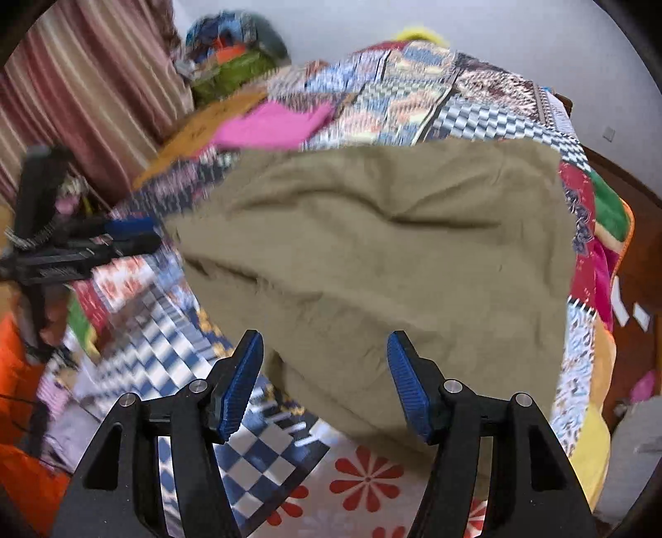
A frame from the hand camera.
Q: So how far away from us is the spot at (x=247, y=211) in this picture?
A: 21.4 cm
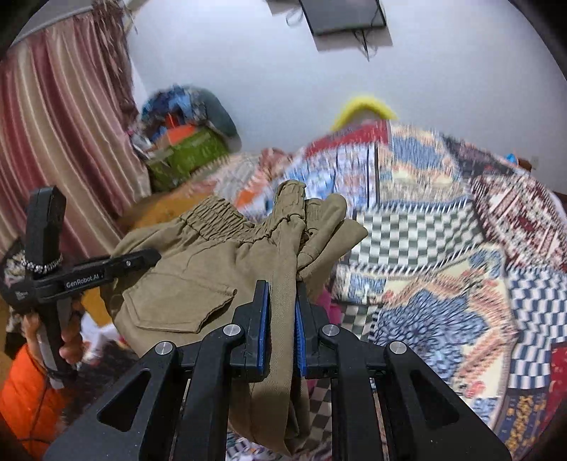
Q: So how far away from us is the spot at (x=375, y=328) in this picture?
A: 20.5 cm
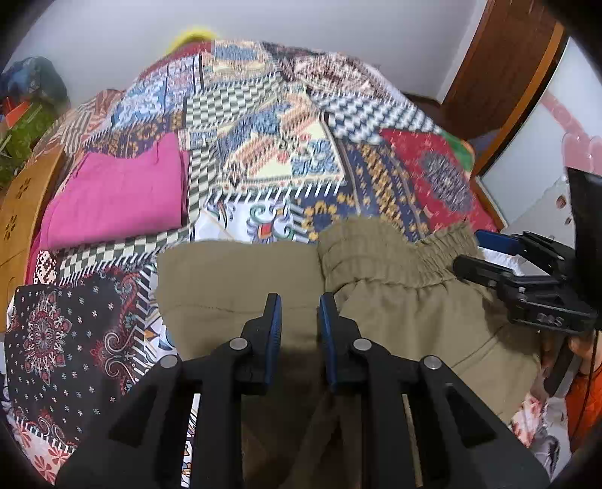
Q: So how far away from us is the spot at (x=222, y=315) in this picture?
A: 12.4 cm
